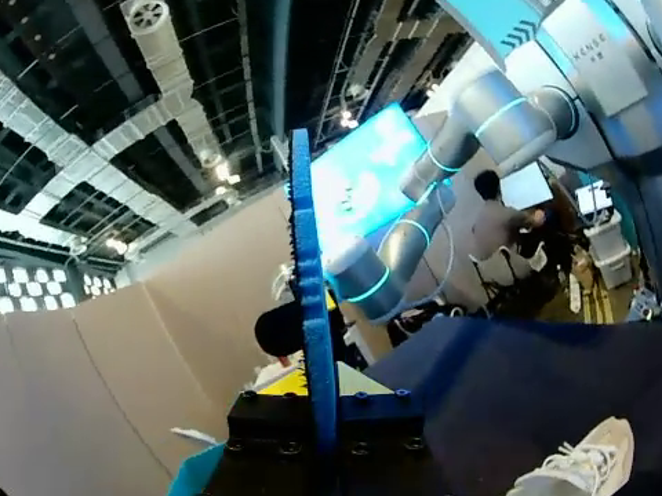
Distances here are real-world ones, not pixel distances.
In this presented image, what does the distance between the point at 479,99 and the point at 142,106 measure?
17.236 feet

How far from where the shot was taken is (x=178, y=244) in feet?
23.324

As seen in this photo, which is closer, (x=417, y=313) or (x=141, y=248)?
(x=417, y=313)

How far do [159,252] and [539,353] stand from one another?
8.306 meters

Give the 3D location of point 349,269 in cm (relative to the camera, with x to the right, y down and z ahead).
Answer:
(3.2, 3.6, 49.4)

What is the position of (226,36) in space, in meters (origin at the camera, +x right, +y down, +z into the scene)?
(-1.876, -3.837, 4.005)

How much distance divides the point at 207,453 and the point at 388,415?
0.745 meters

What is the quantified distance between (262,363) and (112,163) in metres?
4.769

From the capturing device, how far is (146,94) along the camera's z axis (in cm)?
386.9

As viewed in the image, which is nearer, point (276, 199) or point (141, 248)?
point (276, 199)

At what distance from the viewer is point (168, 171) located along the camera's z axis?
588.0 centimetres

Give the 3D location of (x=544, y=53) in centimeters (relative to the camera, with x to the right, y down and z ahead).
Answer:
(45.6, -42.2, 39.0)

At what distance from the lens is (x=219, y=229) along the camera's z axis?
2.402 m

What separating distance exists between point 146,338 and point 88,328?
1.873 ft

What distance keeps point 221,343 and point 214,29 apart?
16.301 ft

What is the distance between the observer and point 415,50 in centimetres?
594.1

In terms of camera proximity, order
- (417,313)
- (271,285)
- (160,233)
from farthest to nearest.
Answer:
(160,233) → (271,285) → (417,313)

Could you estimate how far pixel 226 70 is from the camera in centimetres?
469.9

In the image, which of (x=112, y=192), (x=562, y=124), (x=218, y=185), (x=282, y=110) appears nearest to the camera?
(x=562, y=124)

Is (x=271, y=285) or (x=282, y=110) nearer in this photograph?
(x=271, y=285)

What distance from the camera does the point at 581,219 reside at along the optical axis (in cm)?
165.7

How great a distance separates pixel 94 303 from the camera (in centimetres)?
181.3

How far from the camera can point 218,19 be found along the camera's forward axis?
3.585 m
